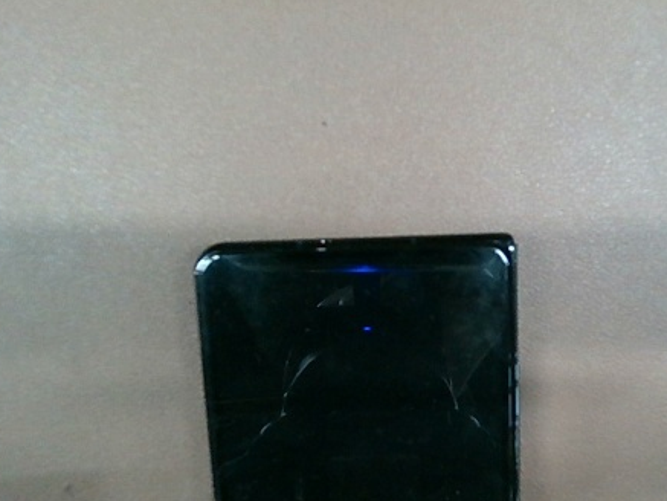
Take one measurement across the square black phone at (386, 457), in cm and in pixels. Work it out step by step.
Actual span ≈ 6.8 cm
Opposite edges: (212, 460), (516, 455)
Span in the image = √((516 − 212)² + (460 − 455)²) = 304 px
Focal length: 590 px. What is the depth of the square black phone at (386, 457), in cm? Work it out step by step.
Distance = focal length × actual span ÷ span in the image = 590 × 6.8 ÷ 304 = 13.2 cm
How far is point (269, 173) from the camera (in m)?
0.133
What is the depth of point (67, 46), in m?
0.125
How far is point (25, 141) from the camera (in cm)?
12.8
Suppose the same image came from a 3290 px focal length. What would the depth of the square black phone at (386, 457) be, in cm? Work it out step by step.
Distance = focal length × actual span ÷ span in the image = 3290 × 6.8 ÷ 304 = 73.6 cm
